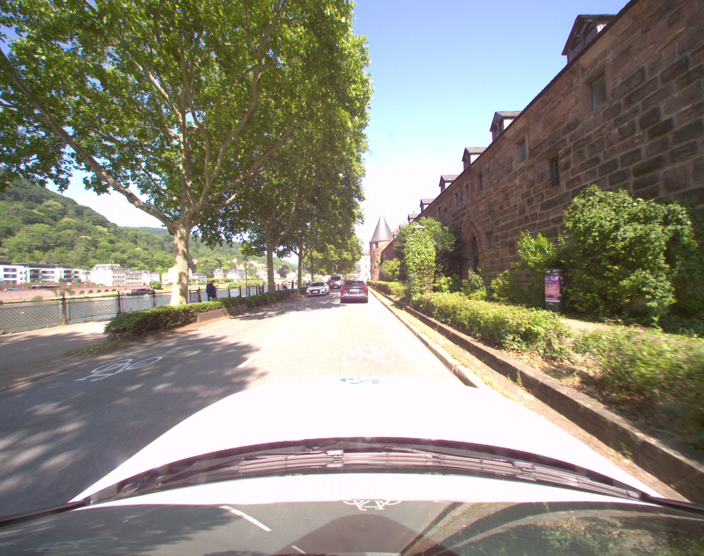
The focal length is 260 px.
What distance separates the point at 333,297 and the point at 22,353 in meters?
16.8

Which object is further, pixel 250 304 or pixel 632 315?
pixel 250 304

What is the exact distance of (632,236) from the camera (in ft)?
19.8

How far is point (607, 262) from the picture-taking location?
7468 mm

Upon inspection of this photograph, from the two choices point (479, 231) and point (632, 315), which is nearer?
point (632, 315)

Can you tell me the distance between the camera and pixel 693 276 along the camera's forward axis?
5751 mm

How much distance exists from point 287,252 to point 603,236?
5097cm

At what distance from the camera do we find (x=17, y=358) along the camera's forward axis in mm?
6012

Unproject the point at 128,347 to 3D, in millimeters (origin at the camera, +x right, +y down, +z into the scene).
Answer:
(-5838, 1800, 6717)

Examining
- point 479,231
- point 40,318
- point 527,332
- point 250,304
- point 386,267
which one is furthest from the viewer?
point 386,267

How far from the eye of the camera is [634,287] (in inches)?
248

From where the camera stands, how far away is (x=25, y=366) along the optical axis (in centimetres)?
541

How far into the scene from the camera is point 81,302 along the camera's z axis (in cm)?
1180

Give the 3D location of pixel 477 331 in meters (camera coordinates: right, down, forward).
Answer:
(2.29, 1.03, 5.01)

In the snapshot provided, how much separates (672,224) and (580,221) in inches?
63.0

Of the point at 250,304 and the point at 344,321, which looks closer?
the point at 344,321

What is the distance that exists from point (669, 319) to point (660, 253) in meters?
1.54

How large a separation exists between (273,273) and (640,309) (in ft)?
82.3

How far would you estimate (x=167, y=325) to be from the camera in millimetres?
8699

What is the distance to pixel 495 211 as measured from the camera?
1568 cm

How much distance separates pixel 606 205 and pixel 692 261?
6.62ft

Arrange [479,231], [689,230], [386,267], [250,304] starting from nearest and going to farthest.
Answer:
[689,230]
[250,304]
[479,231]
[386,267]

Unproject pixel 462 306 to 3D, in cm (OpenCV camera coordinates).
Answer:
(234, 66, 585)
